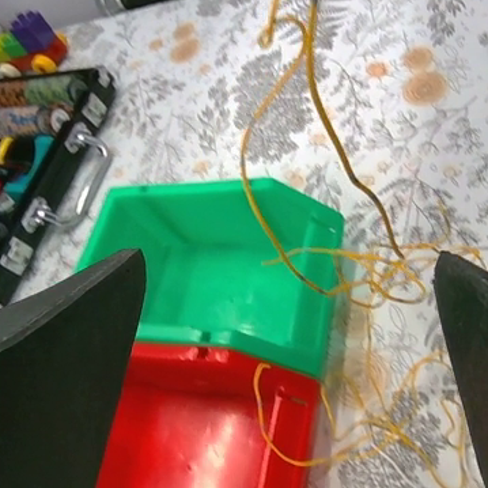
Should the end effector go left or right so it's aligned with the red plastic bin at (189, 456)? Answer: left
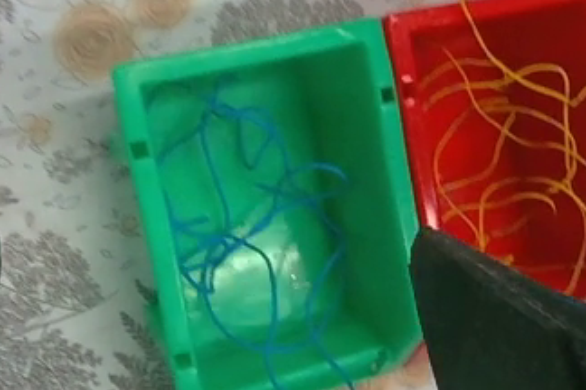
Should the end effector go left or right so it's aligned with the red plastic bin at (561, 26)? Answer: right
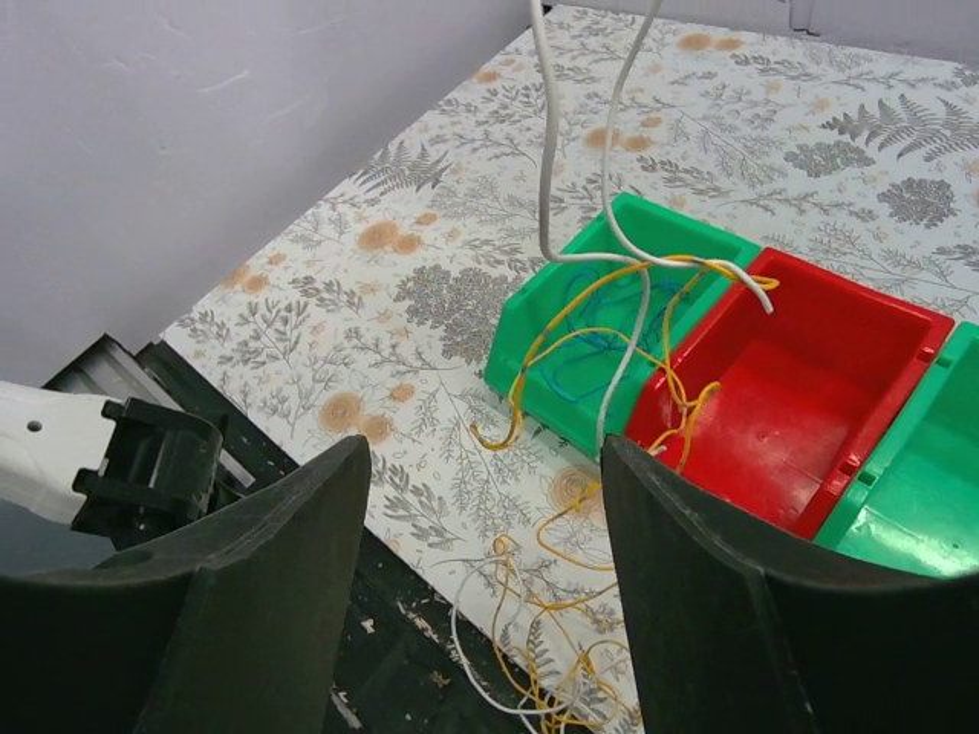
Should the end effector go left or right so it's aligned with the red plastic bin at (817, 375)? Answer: right
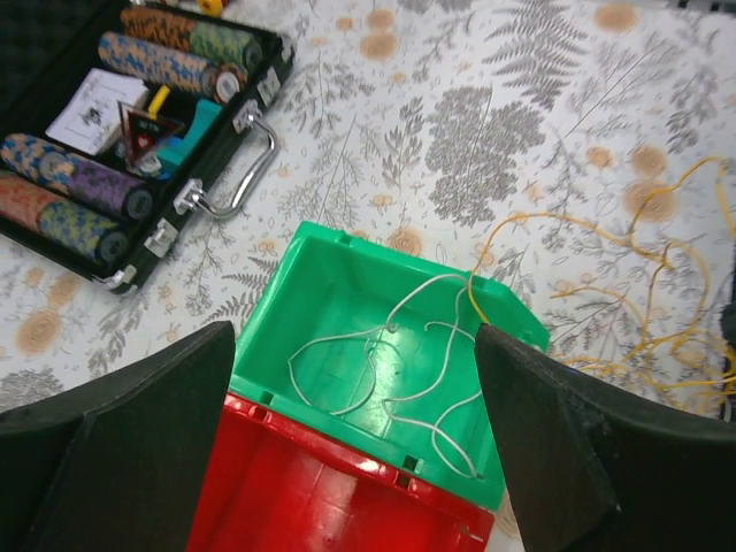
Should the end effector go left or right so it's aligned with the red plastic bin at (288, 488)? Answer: left
